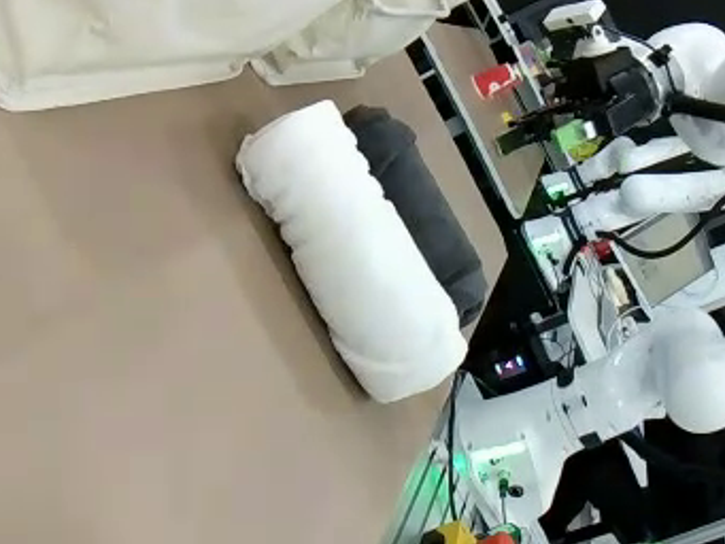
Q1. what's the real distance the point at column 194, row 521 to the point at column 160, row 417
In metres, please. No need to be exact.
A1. Straight line: 0.05 metres.

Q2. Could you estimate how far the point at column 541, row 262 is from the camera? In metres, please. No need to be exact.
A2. Somewhere near 2.14 metres.

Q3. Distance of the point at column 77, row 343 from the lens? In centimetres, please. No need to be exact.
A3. About 33 centimetres from the camera.

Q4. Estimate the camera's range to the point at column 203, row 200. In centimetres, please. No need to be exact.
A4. That's 47 centimetres.

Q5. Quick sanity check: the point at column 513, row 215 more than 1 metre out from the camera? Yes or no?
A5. Yes

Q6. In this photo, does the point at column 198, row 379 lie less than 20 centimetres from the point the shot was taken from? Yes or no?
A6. No

